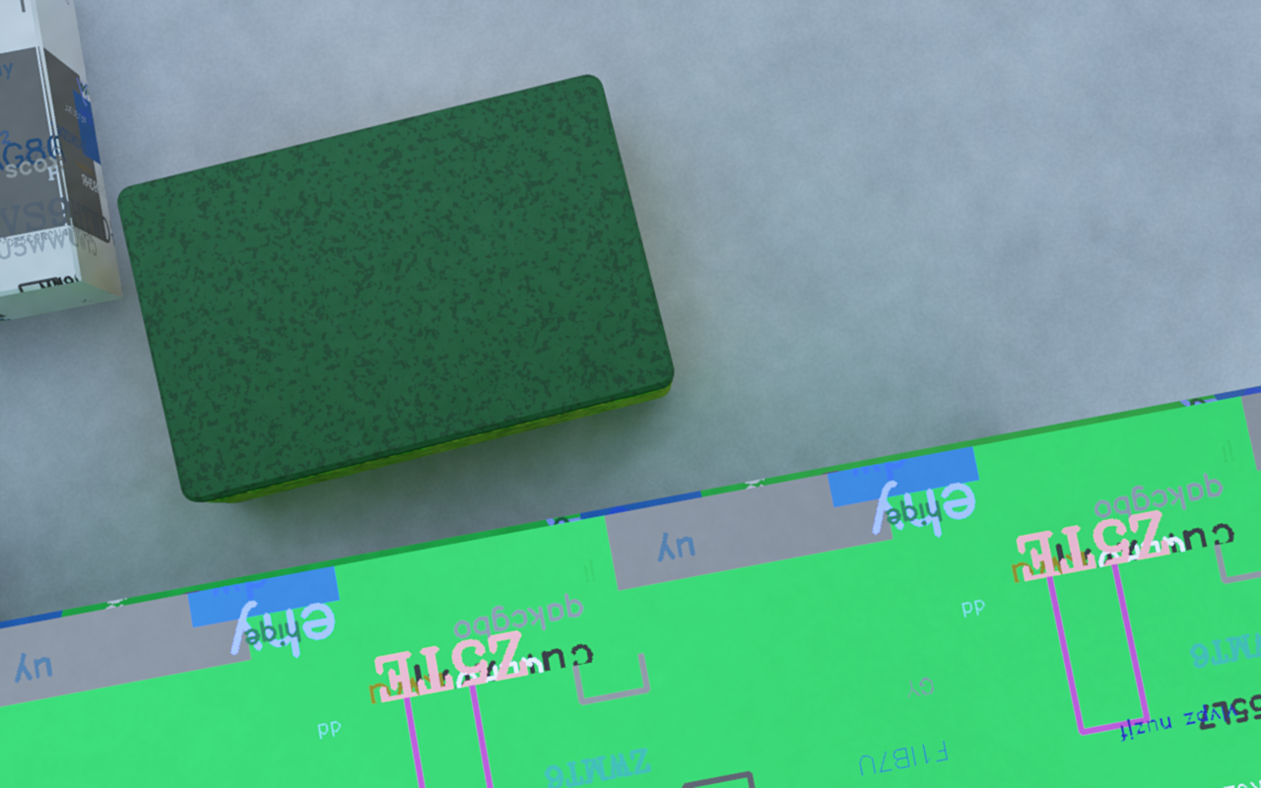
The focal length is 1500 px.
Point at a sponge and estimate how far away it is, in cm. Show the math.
Pixel: (395, 292)
Opposite edges: (150, 352), (639, 232)
Span in the image = √((639 - 150)² + (352 - 232)²) = 504 px
Physical span ≈ 10.3 cm
Depth = focal length × physical span / span in the image = 1500 × 10.3 / 504 = 30.7 cm
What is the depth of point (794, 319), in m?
0.34
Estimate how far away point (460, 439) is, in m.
0.31
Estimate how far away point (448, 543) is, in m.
0.17
